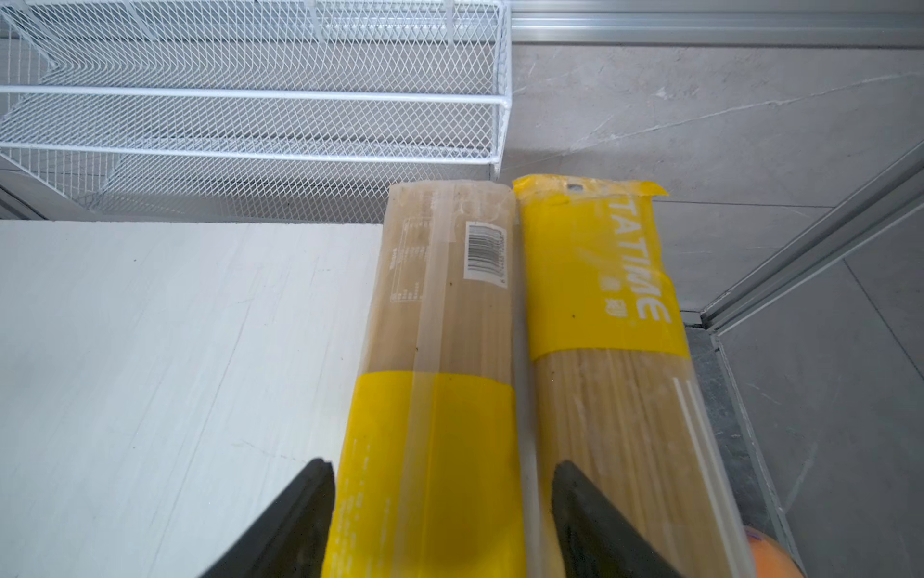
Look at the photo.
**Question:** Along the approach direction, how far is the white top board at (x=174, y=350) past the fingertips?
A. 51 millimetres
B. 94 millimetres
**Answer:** B

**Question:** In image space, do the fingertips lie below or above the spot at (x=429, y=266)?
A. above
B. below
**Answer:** B

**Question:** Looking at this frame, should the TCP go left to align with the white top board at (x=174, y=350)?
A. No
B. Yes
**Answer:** B

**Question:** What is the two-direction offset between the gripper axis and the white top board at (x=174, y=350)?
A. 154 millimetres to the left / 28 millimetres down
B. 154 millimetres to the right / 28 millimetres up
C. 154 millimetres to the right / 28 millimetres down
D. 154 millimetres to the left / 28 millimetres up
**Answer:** A

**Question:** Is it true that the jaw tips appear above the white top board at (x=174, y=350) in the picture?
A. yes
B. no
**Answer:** B

